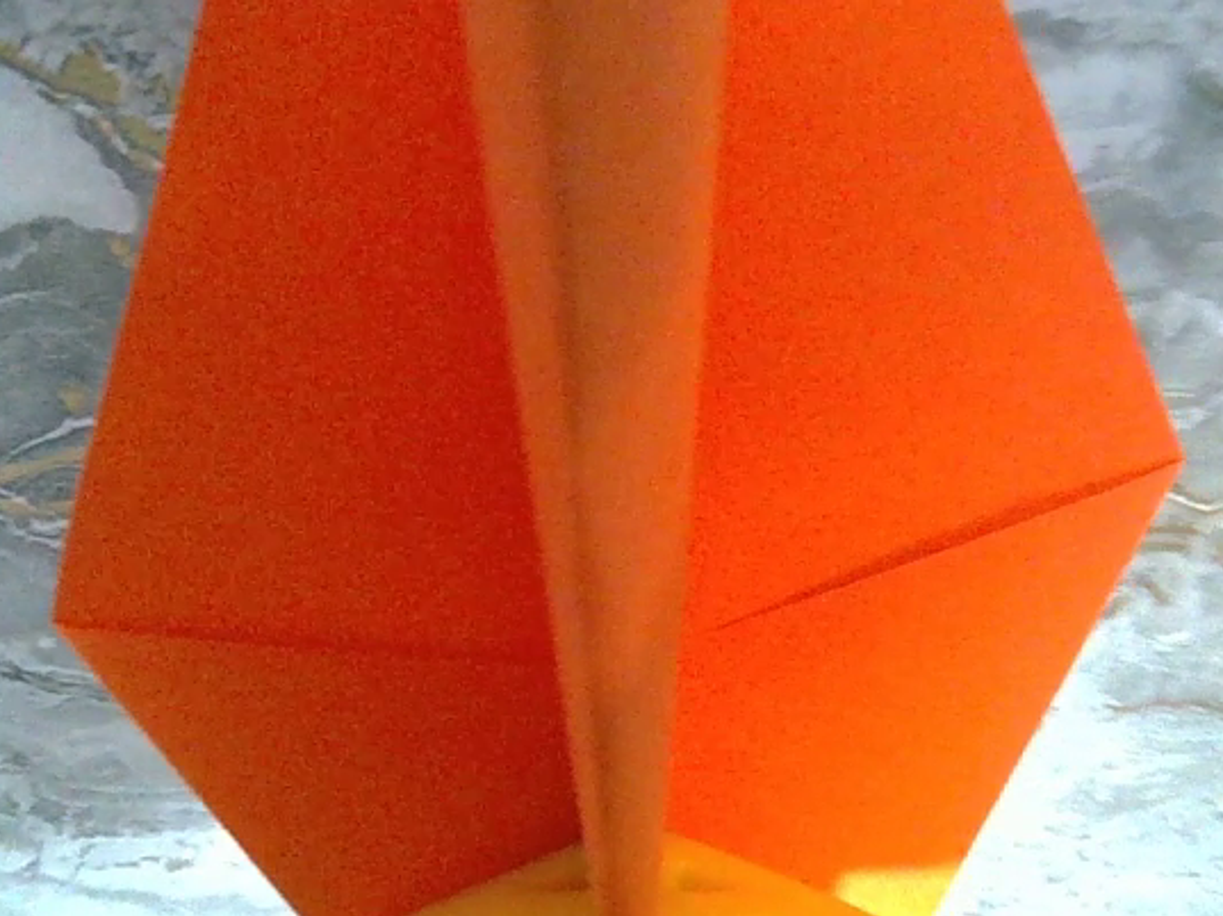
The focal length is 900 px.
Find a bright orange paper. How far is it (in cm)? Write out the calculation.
Position in the image: (388, 671)
Opposite edges: (117, 356), (1098, 609)
Apparent span = sqrt((1098 - 117)^2 + (609 - 356)^2) = 1013 px
Real span ≈ 8.8 cm
Distance from the camera = focal length * real span / apparent span = 900 * 8.8 / 1013 = 7.8 cm
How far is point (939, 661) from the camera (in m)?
0.083
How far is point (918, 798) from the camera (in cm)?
8.9
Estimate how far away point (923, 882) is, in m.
0.094
